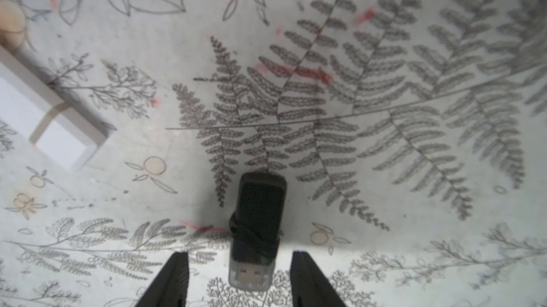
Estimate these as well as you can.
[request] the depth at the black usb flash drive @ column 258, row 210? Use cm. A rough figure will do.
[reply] 9 centimeters
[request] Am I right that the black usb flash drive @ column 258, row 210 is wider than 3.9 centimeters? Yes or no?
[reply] no
